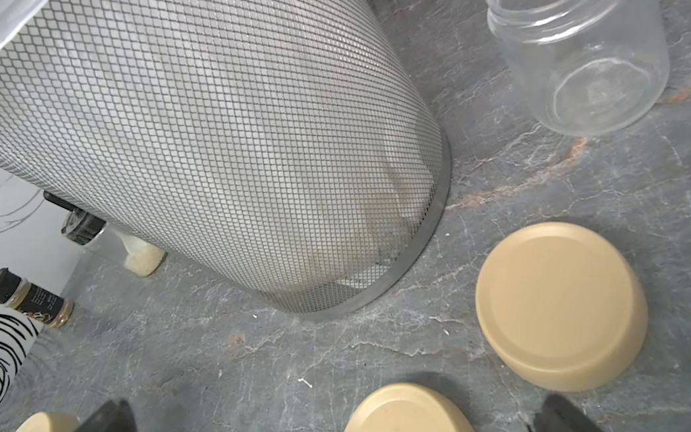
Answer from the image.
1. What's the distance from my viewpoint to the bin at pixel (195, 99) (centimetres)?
20.7 cm.
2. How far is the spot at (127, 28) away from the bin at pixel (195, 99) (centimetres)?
4.1 cm.
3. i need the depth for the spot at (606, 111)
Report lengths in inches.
10.7 in.
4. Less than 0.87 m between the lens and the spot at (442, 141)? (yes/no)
Yes.
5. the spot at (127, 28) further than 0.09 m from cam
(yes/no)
Yes.
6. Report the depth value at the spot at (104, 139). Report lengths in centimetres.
20.4 cm.
